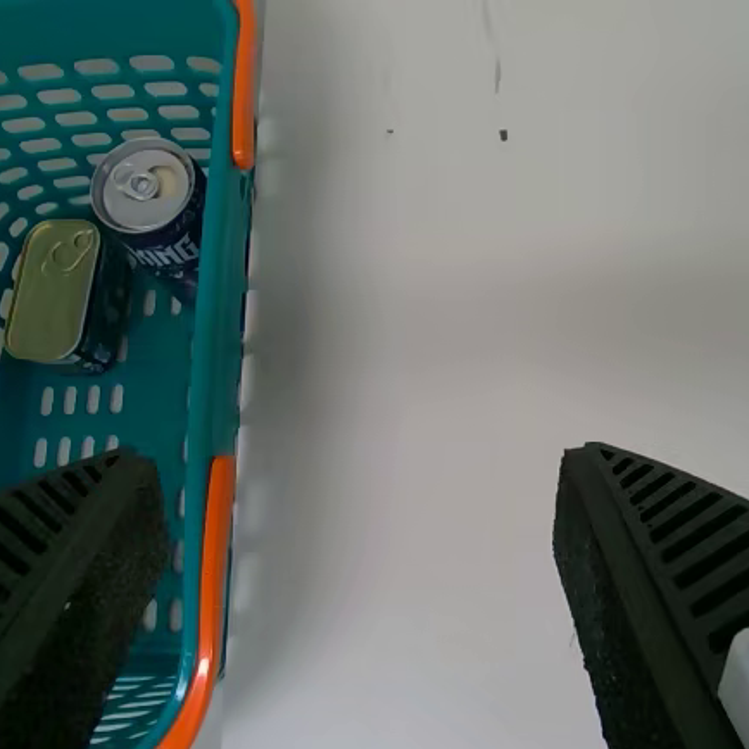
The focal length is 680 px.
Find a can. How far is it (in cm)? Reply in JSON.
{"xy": [147, 185], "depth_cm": 33.6}
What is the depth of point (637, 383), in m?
0.302
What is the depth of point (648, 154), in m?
0.328
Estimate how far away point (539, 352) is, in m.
0.310
